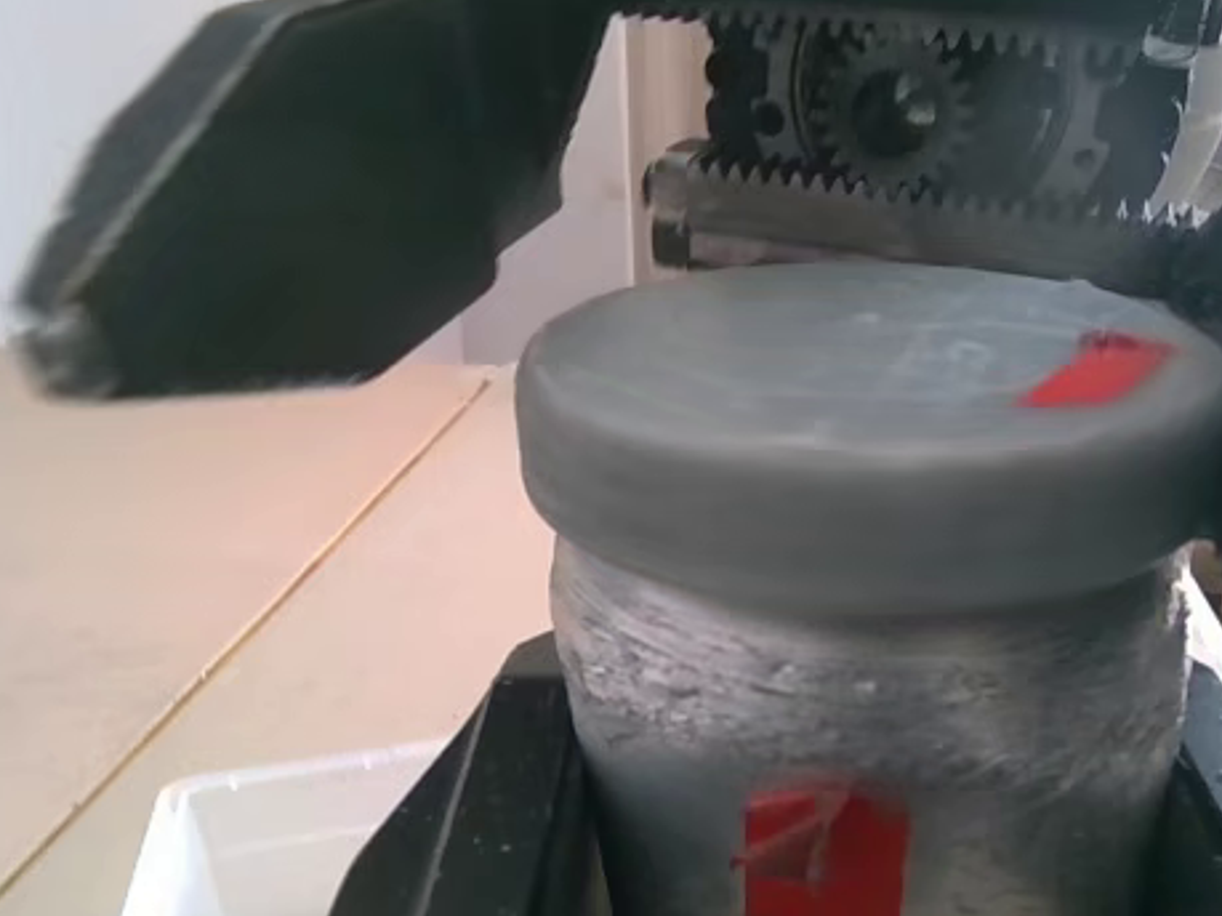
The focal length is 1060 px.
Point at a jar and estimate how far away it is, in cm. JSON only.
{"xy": [877, 821], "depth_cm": 6.1}
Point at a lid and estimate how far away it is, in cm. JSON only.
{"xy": [869, 419], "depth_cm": 5.6}
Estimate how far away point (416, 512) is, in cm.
50.9
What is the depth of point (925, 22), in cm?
9.6
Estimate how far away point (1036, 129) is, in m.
0.098
